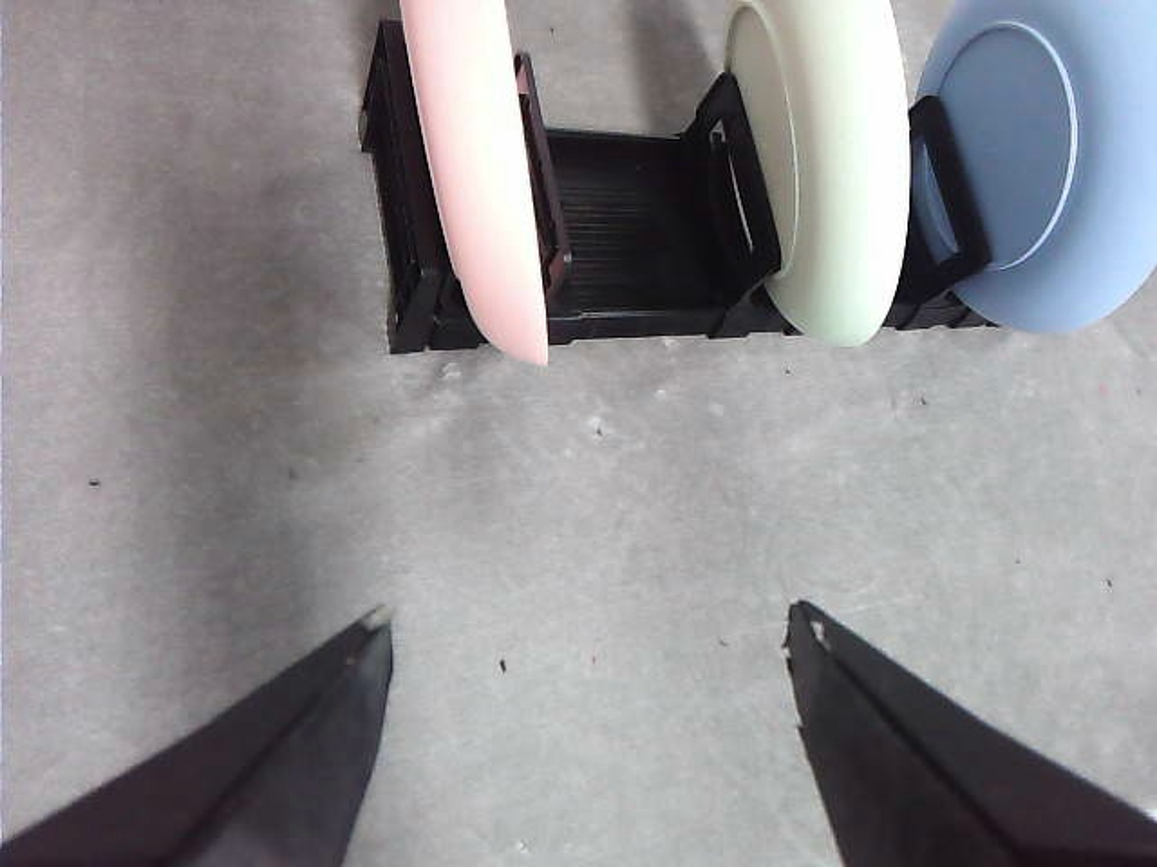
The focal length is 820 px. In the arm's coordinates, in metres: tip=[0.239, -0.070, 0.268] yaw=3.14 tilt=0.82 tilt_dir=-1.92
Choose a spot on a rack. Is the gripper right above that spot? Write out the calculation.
Rack: pixel (617, 235)
Where the gripper would land: (395, 728)
Error right in the picture ≈ 0.095 m
Error up in the picture ≈ 0.249 m
Picture right, in the arm's axes = (cos(yaw), sin(yaw)) = (cos(3.14), sin(3.14)) = (-1.000, 0.002)
Picture up, in the arm's axes = (-sin(yaw), cos(yaw)) = (-0.002, -1.000)
Move = error right × picture right + error up × picture up = 0.095 × (-1.000, 0.002) + 0.249 × (-0.002, -1.000) = (-0.095, -0.249) m
Goal = tip + move = (0.239, -0.070) + (-0.095, -0.249) = (0.144, -0.319) m
Distance to move = √((-0.095)² + (-0.249)²) = 0.267 m
Lined up (within 0.02 m)? 0.267 ≥ 0.02, so no
